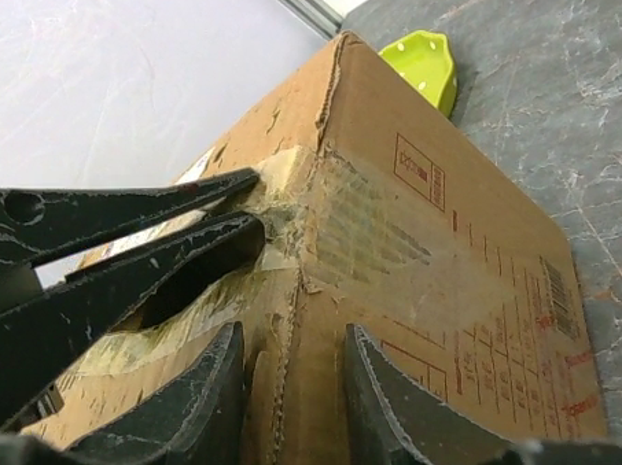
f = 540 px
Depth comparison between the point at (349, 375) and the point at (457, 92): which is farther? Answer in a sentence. It would be the point at (457, 92).
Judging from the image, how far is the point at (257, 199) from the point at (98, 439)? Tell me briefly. Close to 11.5 centimeters.
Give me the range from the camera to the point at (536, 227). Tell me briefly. Approximately 28.2 centimeters.
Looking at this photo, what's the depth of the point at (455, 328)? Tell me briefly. 19.1 centimeters from the camera.
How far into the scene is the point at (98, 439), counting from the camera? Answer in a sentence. The depth is 7.2 centimeters.
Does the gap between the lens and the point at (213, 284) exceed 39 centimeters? nope
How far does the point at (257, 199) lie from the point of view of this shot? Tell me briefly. Depth: 17.9 centimeters.
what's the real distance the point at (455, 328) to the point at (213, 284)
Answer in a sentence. That's roughly 8.7 centimeters.
